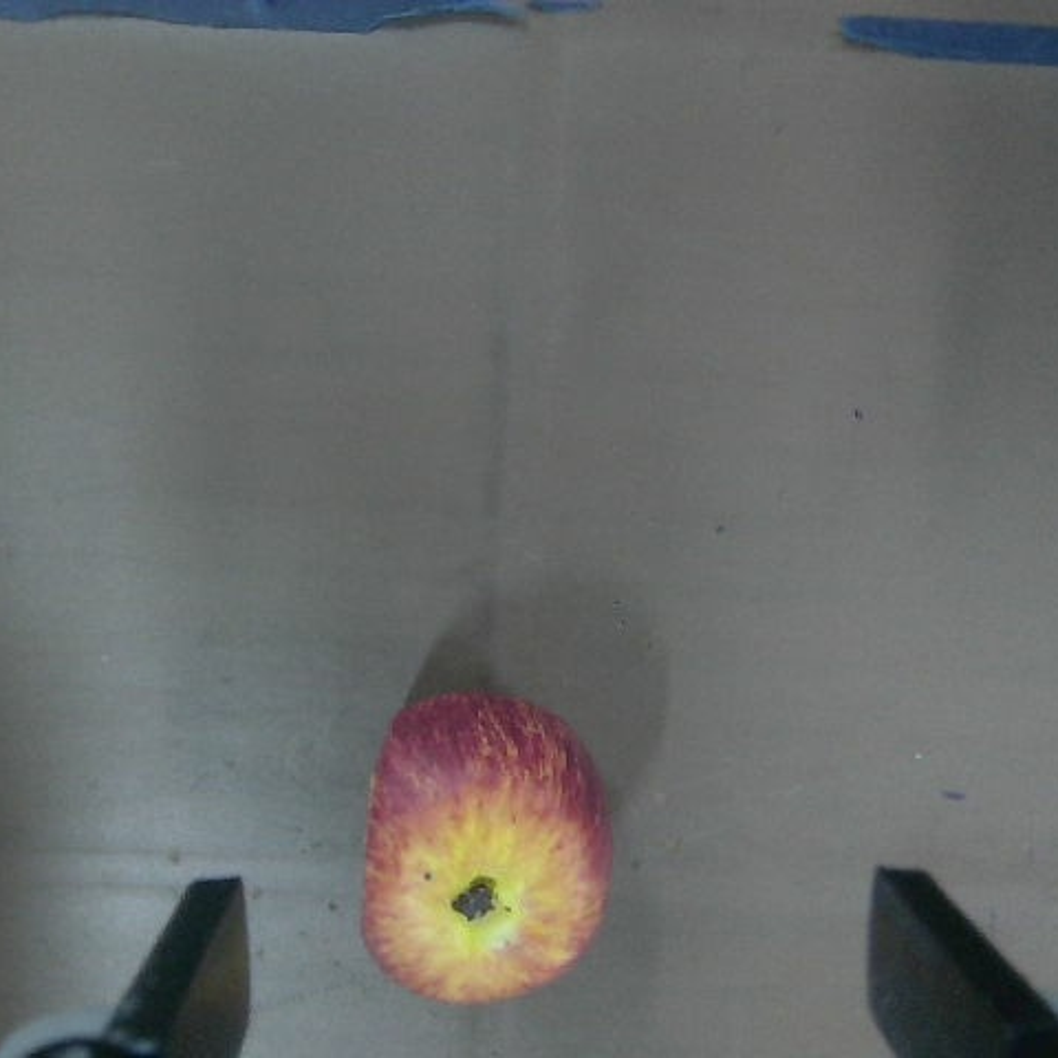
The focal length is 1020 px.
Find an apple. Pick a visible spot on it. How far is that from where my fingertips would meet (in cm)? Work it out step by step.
Where the fingertips would meet: at (554, 905), depth ≈ 16.0 cm
Apple: at (488, 849), depth ≈ 22.8 cm
Ahead = object depth - fingertip depth = 22.8 - 16.0 = 6.8 cm
Right of the fingertips ≈ -1.0 cm
Down from the fingertips ≈ 1.3 cm
Distance = √(ahead² + right² + down²) = √(6.8² + (-1.0)² + 1.3²) = 7.0 cm
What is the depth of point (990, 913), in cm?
29.5
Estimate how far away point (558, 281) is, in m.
0.27
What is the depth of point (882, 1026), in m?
0.14
